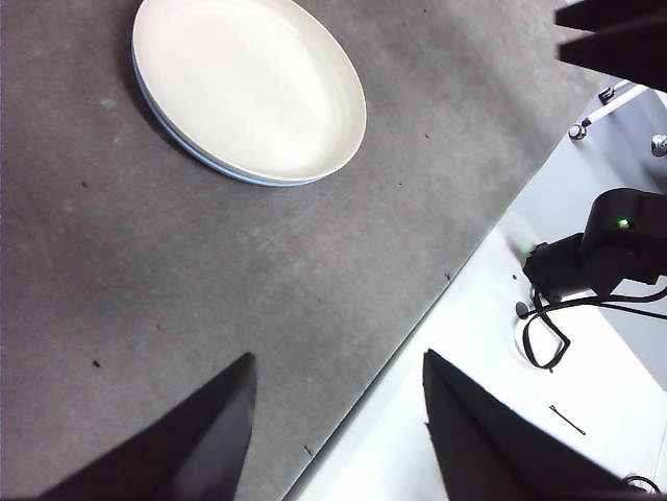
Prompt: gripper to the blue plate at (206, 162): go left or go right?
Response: Pretty sure it's left.

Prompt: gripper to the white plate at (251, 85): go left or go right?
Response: Pretty sure it's left.

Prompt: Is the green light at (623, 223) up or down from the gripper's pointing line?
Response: It's down.

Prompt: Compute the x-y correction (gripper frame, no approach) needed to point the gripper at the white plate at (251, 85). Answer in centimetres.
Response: Go 8.1 cm left and 6.2 cm up.

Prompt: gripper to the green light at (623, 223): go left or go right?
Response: Pretty sure it's right.

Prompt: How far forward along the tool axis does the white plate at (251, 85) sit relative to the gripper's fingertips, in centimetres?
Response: The white plate at (251, 85) is 34.4 cm ahead.

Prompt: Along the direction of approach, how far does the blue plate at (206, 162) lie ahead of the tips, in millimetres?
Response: 264 mm or so.

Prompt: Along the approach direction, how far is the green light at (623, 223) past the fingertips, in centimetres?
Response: Looks like 32.4 cm.

